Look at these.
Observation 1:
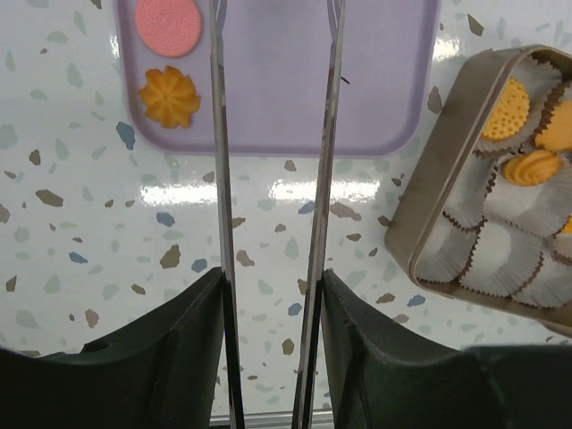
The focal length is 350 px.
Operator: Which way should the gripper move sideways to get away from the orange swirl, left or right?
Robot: Left
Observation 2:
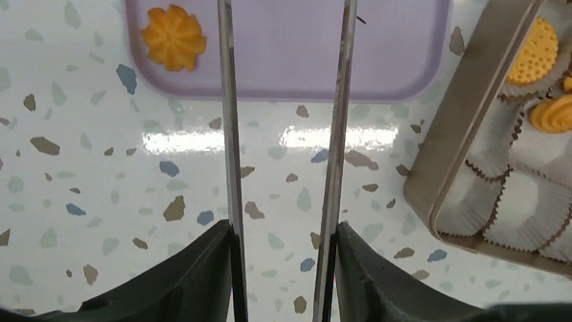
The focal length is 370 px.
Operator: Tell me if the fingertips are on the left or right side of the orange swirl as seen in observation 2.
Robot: Left
